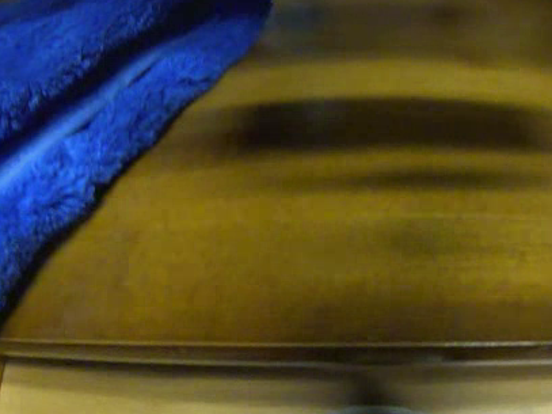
For this image, determine the depth of the spot at pixel (366, 344). (in inches) Estimated at 3in.
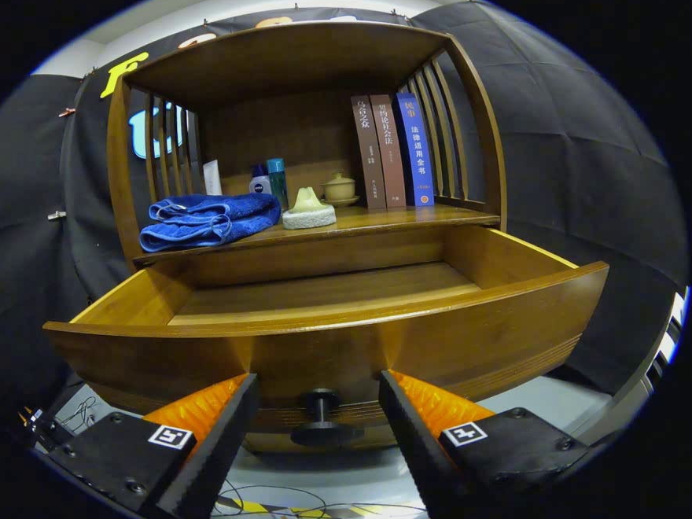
For this image, determine the depth of the spot at pixel (434, 297). (in inches) Estimated at 13in.
